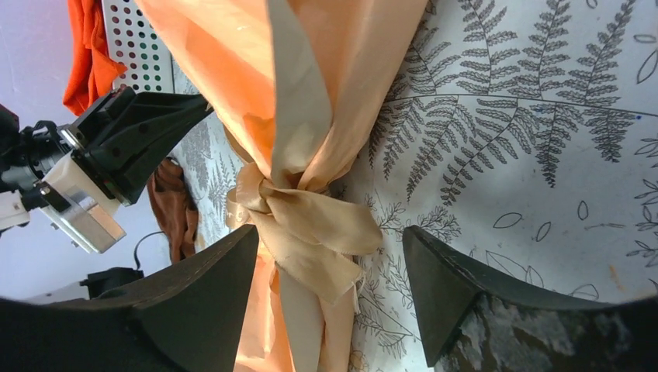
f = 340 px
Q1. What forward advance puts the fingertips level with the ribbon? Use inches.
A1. 0.3

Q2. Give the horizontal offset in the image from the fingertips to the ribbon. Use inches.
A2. left: 0.3

